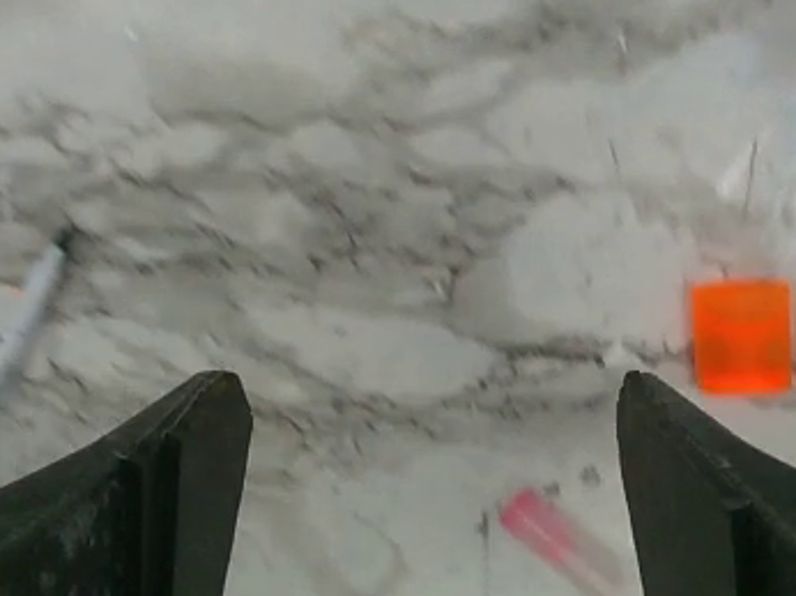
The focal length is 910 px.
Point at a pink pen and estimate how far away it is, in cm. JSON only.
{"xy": [530, 516], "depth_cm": 27.3}
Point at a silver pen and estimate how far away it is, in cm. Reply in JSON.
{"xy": [12, 339], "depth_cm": 28.2}
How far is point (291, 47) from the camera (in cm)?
26.4
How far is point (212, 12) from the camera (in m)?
0.27
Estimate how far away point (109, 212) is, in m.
0.28
